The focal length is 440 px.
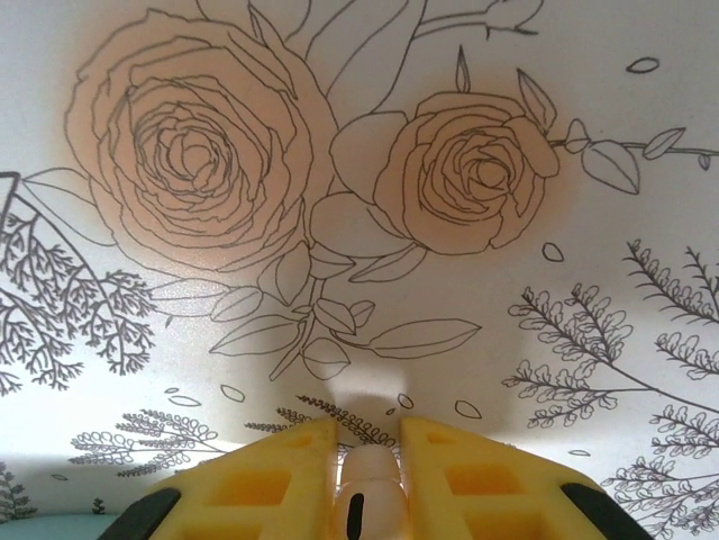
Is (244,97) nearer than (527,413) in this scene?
Yes

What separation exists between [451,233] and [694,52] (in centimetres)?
4.2

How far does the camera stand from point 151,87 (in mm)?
62

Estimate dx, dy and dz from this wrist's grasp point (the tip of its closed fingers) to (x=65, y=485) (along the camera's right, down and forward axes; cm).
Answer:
(-6.9, 1.4, 0.6)

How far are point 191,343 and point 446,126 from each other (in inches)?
2.33

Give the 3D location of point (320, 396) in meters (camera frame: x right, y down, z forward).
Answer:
(-0.008, 0.025, 0.088)

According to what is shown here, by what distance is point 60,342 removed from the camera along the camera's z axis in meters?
0.08

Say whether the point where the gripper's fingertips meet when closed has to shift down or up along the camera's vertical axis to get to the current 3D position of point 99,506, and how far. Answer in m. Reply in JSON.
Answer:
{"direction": "down", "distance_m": 0.020}

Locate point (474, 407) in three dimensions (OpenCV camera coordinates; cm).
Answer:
(2.3, 2.8, 9.0)

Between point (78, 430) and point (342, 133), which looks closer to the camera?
point (342, 133)

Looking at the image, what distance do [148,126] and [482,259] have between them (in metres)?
0.06

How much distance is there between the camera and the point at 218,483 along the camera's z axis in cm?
6.6

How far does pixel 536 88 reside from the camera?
63 millimetres

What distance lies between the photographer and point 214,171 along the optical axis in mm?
68

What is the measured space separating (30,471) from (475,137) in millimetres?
116

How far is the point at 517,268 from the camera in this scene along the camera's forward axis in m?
0.08

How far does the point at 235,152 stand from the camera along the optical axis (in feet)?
0.22

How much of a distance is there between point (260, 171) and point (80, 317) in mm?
45

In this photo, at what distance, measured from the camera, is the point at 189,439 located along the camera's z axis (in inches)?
3.67

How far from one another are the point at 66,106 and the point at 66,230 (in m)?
0.02

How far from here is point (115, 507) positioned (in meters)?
0.10

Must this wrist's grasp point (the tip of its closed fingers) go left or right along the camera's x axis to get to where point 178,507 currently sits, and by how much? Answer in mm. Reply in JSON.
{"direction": "left", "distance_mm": 26}

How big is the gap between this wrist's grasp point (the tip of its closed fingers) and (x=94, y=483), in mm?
64

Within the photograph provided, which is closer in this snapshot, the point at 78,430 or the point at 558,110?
the point at 558,110

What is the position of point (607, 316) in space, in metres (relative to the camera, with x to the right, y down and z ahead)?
(0.045, 0.009, 0.080)
